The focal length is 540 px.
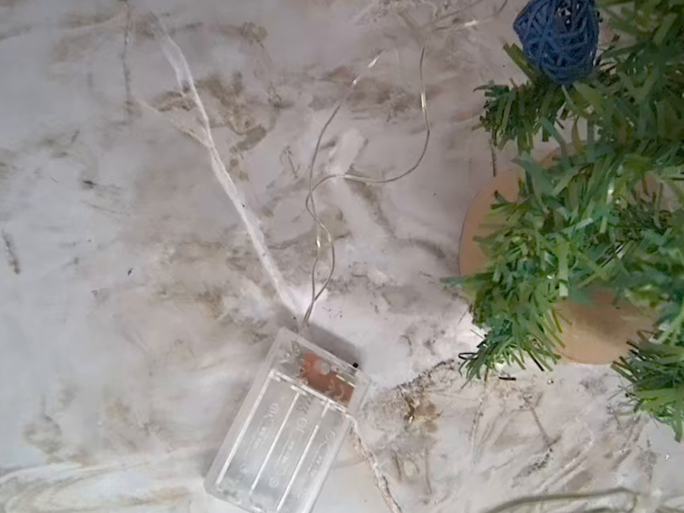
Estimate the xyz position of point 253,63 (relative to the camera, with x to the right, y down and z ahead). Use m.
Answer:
(-0.044, -0.090, 0.280)

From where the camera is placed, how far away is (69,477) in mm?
244

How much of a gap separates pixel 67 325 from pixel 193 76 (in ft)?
0.404

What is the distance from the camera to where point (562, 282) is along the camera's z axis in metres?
0.166

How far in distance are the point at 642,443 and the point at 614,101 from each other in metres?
0.264

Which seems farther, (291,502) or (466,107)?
(466,107)

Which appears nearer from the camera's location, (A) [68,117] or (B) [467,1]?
(A) [68,117]

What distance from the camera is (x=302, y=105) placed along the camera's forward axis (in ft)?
0.937

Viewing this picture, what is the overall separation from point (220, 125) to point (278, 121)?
2.9 centimetres

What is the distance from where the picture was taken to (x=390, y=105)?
11.79 inches

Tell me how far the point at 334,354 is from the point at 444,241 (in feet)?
0.291

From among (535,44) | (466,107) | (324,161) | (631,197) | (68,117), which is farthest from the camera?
(466,107)

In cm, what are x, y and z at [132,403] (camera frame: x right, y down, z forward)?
(-9.5, 6.4, 25.3)

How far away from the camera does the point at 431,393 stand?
296 millimetres

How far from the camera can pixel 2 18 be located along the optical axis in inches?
9.83

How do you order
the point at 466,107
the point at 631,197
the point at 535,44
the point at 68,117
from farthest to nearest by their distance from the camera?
the point at 466,107
the point at 68,117
the point at 535,44
the point at 631,197

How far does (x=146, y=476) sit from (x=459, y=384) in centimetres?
16.6

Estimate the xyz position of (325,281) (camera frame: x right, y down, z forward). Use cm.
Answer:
(-0.8, 1.3, 28.2)

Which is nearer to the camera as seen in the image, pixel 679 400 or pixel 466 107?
pixel 679 400

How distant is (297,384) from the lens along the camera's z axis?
25.5 centimetres

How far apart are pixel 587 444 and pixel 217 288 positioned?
238mm

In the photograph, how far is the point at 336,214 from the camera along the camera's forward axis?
11.28 inches

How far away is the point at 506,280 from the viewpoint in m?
0.201
